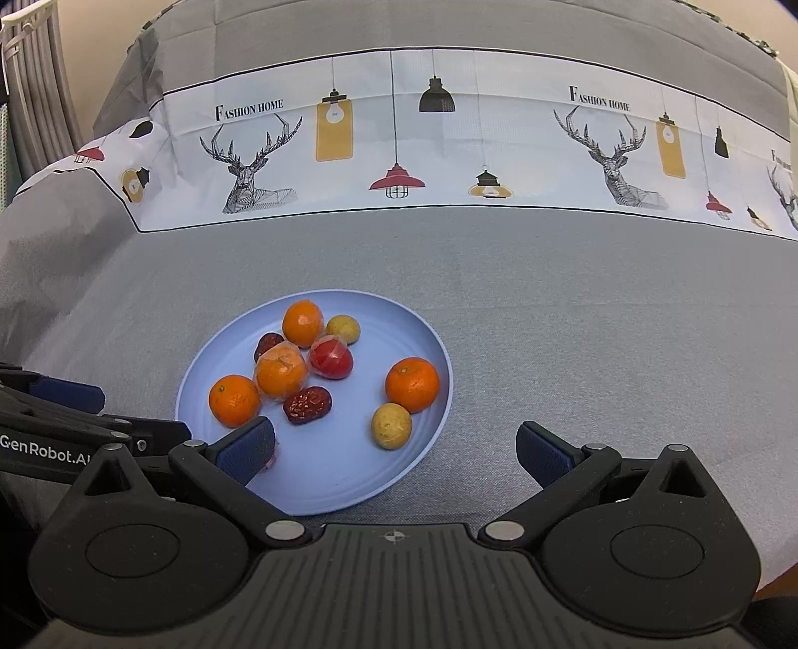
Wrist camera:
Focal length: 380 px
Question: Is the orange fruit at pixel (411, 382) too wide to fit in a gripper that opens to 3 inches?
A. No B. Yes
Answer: A.

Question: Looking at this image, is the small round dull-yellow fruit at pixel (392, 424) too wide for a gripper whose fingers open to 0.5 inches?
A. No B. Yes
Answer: B.

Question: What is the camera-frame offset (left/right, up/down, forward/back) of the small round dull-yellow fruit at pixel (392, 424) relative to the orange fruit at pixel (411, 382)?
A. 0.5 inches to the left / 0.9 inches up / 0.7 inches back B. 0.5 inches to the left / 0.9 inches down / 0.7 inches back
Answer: B.

